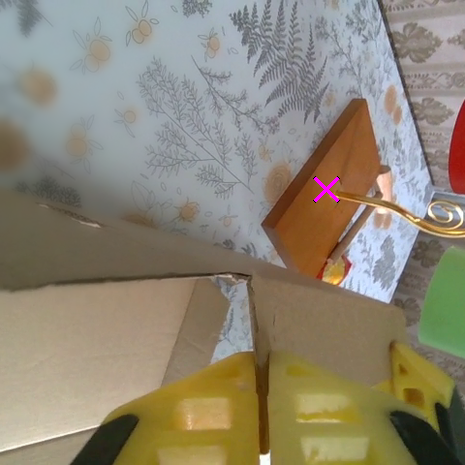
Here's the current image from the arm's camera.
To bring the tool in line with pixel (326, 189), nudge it right.
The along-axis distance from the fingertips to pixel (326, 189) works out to 13.7 inches.
